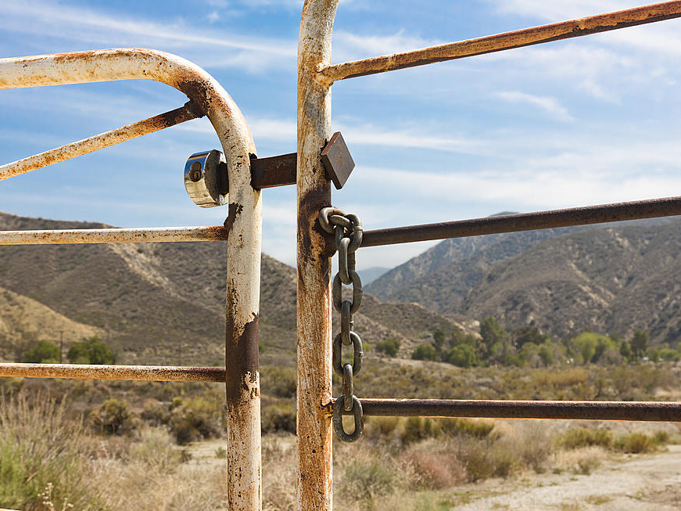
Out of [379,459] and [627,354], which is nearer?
[379,459]

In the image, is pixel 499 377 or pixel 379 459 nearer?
pixel 379 459

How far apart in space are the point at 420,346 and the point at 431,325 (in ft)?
35.6

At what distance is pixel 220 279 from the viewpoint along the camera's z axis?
4700cm

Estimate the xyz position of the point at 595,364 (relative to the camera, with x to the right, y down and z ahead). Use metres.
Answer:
(14.89, 6.36, 32.19)

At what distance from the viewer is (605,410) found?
951 millimetres

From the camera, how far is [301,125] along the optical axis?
1132 millimetres

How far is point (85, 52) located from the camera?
1.17 metres

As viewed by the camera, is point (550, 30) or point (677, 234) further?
point (677, 234)

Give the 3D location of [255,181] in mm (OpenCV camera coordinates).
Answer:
(-184, -159, 1168)

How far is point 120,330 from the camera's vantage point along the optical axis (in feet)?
126

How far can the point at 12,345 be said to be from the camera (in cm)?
2924

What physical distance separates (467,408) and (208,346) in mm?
35253

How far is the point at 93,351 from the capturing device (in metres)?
24.9

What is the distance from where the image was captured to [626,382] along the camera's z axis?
63.6ft

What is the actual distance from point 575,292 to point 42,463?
52699 mm

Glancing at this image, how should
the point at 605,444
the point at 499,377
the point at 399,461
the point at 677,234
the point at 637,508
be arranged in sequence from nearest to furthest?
the point at 637,508 < the point at 399,461 < the point at 605,444 < the point at 499,377 < the point at 677,234

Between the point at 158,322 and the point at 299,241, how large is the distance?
4141cm

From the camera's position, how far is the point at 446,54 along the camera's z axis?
106 centimetres

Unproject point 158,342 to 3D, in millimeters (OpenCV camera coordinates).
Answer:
(-12004, 5715, 35423)

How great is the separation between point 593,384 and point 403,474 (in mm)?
14922

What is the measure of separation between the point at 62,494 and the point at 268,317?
122 feet

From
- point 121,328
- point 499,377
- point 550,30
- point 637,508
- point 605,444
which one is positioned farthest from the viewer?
point 121,328
